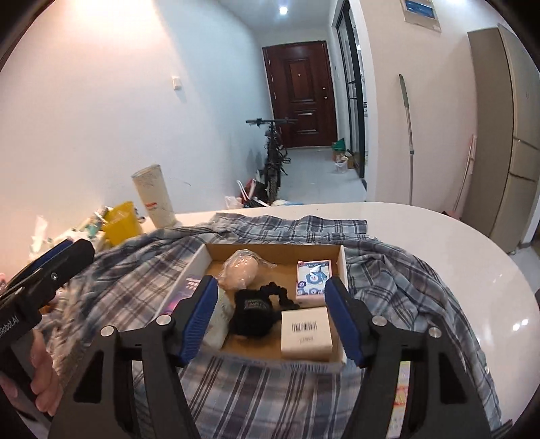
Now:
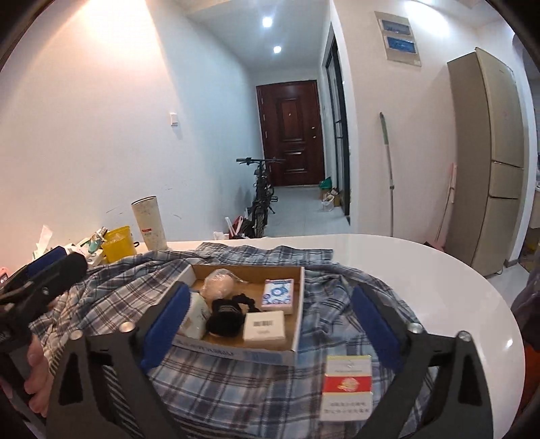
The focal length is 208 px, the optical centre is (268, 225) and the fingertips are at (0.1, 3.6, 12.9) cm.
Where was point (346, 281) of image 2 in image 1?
[390, 263]
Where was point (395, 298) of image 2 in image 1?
[442, 285]
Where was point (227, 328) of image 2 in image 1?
[257, 330]
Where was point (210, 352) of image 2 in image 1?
[237, 360]
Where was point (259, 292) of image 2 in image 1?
[290, 277]
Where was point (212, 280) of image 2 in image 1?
[233, 266]
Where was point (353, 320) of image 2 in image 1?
[402, 314]
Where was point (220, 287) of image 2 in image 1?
[243, 274]
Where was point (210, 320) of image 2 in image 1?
[234, 320]
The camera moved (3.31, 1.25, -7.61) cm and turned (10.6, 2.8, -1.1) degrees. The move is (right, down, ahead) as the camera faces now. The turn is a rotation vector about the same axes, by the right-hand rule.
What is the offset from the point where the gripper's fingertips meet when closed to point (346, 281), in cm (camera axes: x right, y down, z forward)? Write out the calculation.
Same point in image 1: (390, 263)
Lens distortion: too large to triangulate
Depth by eye ≈ 35.0 cm
Right of the camera ≈ 14.0 cm
Down from the camera ≈ 10.1 cm
Offset = (right, down, depth) - fingertips = (14.0, 10.1, 35.0) - (0.1, 3.6, 12.9) = (13.9, 6.5, 22.1) cm
Is that point where the fingertips would close? no
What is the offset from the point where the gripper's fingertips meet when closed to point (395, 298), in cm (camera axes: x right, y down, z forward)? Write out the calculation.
Same point in image 1: (442, 285)
Lens distortion: too large to triangulate
Depth by eye ≈ 27.3 cm
Right of the camera ≈ 20.2 cm
Down from the camera ≈ 11.7 cm
Offset = (right, down, depth) - fingertips = (20.2, 11.7, 27.3) - (0.1, 3.6, 12.9) = (20.1, 8.1, 14.4) cm
Is that point where the fingertips would close? no
